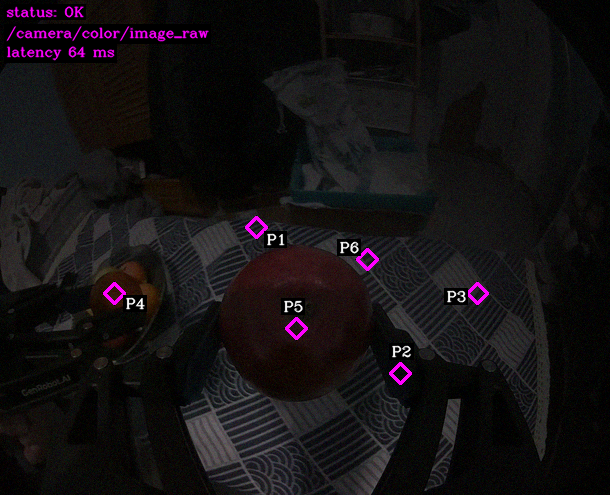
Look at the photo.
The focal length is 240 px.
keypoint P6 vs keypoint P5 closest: keypoint P5
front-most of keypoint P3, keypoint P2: keypoint P2
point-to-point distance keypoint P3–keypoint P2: 35cm
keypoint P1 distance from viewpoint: 40cm
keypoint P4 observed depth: 12cm
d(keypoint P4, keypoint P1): 29cm
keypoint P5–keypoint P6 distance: 30cm
